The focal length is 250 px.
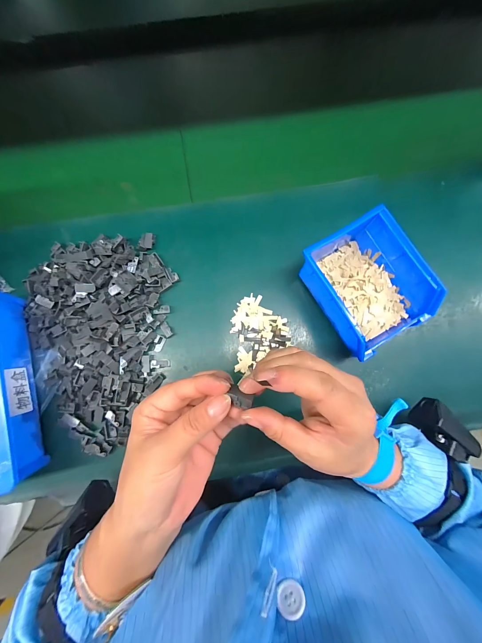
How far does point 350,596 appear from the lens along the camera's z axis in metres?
0.164

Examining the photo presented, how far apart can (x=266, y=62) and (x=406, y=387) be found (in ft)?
3.033

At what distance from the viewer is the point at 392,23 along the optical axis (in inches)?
23.64

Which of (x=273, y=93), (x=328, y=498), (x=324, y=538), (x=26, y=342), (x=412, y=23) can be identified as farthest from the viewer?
(x=273, y=93)

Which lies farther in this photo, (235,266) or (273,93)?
(273,93)

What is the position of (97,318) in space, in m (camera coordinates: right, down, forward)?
(-0.173, -0.004, 0.300)

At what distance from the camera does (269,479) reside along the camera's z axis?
1.010 feet

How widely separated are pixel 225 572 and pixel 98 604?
0.086 meters

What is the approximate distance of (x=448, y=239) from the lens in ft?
1.132

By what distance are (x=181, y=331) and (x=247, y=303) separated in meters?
0.095

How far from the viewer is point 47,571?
0.675 feet

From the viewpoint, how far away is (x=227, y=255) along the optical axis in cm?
33.8

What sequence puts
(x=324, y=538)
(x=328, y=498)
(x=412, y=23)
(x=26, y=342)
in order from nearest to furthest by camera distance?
(x=324, y=538), (x=328, y=498), (x=26, y=342), (x=412, y=23)

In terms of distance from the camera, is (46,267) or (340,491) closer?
(340,491)

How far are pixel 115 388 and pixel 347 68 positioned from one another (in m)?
0.985

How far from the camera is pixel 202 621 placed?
156mm

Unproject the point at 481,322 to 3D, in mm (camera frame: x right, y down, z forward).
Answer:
(318, 1, 330)

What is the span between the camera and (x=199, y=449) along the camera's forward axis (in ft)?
0.639

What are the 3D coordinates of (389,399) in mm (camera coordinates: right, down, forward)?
(186, 97, 311)

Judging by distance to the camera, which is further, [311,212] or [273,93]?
[273,93]

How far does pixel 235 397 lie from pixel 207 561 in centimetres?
12.4

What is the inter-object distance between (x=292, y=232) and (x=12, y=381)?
374 millimetres

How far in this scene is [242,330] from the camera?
322 millimetres
